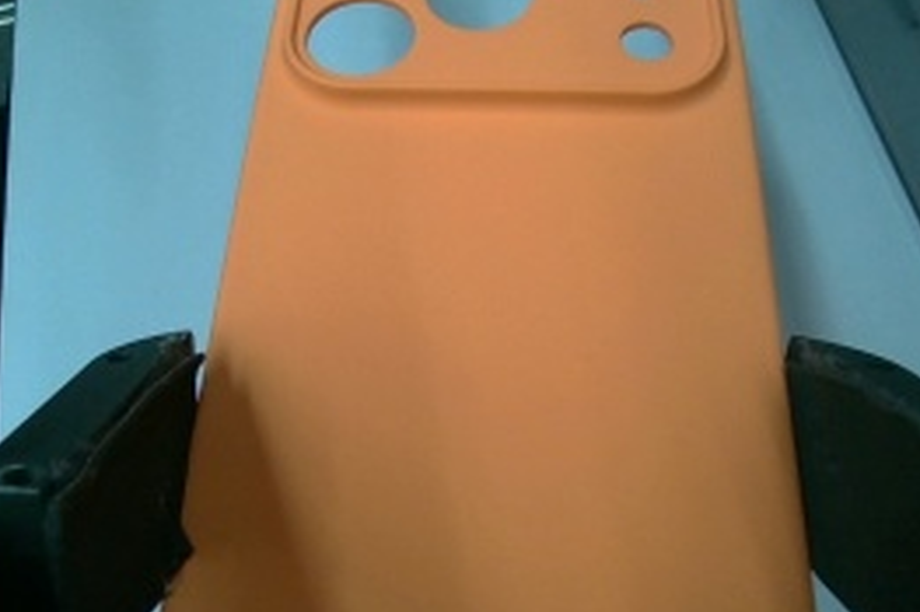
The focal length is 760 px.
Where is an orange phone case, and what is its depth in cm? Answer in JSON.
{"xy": [494, 508], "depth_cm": 7.8}
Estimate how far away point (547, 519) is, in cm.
7.8
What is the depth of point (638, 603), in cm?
7.4
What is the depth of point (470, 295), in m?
0.088
